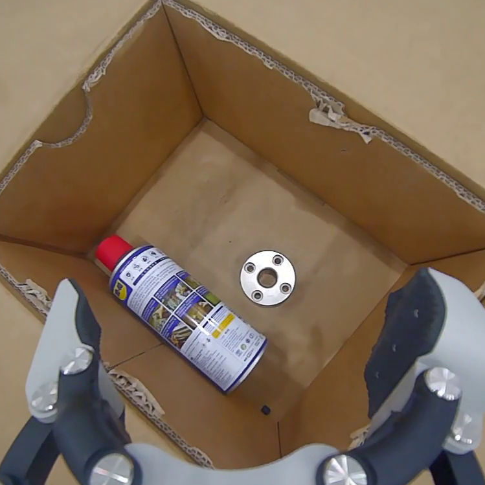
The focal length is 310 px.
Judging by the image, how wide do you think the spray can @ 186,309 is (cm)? Approximately 6 centimetres.
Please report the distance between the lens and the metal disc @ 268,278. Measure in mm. It's 330 millimetres away.
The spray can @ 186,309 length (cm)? My estimate is 19 centimetres.
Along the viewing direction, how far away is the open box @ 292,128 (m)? 0.25 metres or so.
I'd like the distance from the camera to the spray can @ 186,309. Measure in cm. I'd estimate 28 centimetres.
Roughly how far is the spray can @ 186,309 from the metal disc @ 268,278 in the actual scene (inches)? Close to 4 inches.
